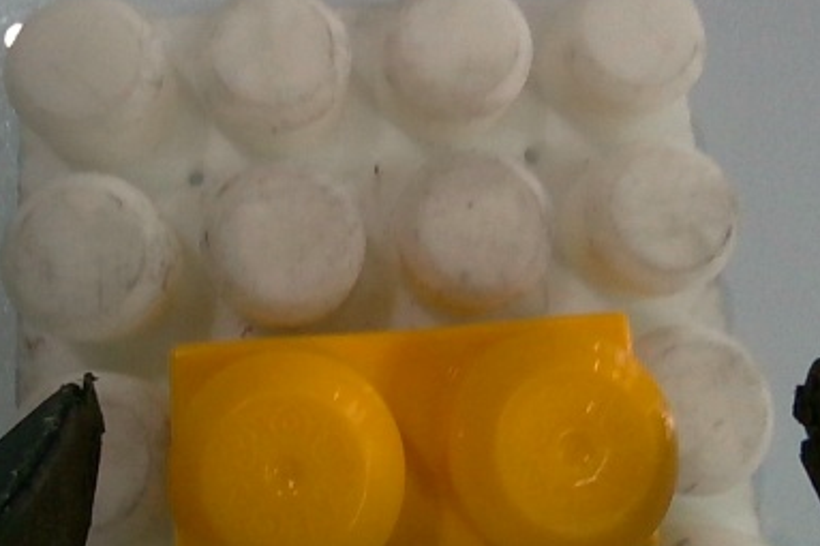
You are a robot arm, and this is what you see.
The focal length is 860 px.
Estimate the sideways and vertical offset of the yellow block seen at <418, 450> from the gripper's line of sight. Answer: left: 0.1cm; down: 0.8cm
